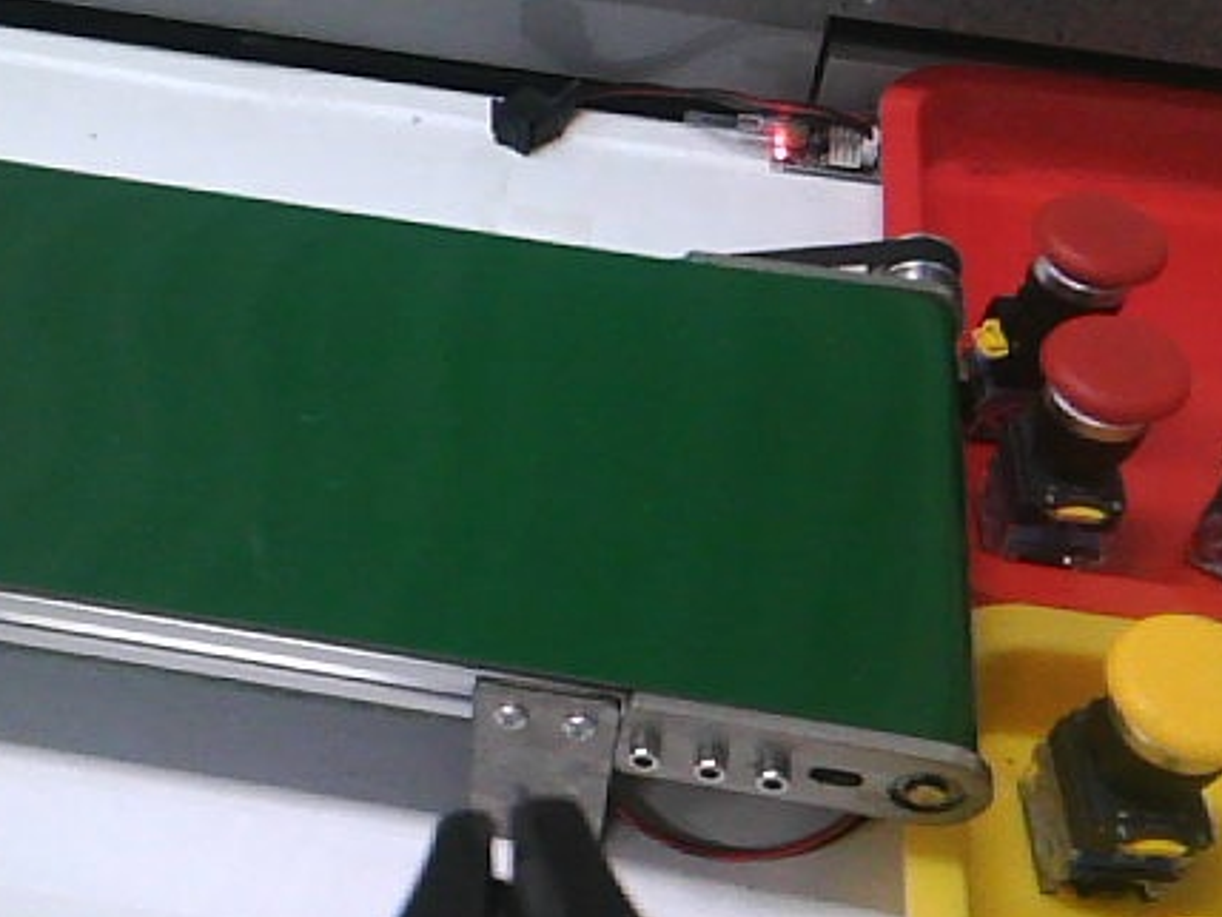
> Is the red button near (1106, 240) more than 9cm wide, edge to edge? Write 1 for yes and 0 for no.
0
